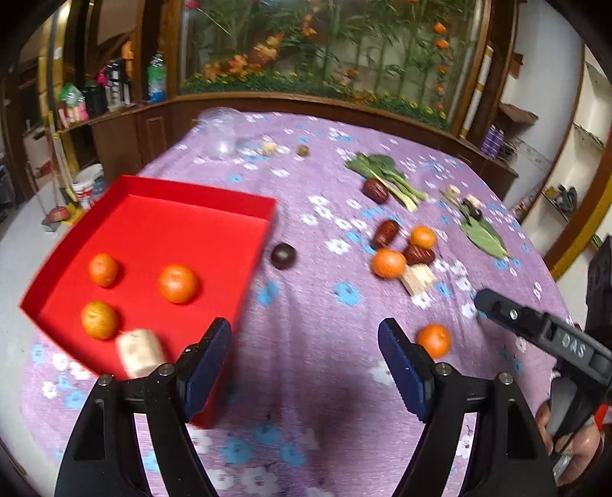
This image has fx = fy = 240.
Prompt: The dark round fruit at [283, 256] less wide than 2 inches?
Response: Yes

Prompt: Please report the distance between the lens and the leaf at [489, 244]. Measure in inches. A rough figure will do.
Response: From the lens, the leaf at [489, 244] is about 13 inches away.

